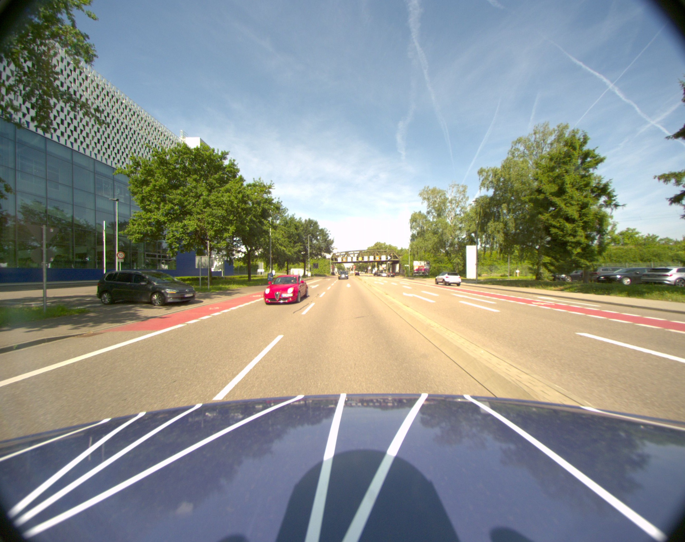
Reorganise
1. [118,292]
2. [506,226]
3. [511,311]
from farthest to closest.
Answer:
1. [506,226]
2. [118,292]
3. [511,311]

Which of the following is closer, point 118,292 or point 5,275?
point 118,292

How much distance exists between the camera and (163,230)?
21593mm

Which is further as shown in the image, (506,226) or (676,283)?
(506,226)

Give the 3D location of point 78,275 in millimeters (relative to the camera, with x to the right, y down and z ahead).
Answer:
(-34238, 252, 30978)

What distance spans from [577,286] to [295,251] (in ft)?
143

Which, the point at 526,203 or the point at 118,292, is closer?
the point at 118,292

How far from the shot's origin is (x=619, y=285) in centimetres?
1709

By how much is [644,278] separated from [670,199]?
8.46m

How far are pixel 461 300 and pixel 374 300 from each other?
15.8 ft

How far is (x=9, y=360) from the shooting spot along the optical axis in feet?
16.4

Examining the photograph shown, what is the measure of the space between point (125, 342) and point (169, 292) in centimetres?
565

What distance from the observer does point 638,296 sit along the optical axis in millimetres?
13723

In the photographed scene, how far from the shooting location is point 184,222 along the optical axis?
19809 millimetres

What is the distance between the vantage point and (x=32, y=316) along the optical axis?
841 centimetres

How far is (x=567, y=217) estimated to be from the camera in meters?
18.5

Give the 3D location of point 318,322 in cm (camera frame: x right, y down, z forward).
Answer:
(-85, 161, 798)

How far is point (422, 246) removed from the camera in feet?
144

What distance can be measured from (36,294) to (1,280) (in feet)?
44.3

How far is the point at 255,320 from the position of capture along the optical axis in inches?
339

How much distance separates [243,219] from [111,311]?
13523 millimetres

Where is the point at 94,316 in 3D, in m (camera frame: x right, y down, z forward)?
(-9.49, 1.61, 9.15)

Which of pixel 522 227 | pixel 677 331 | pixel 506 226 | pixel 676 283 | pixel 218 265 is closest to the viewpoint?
pixel 677 331
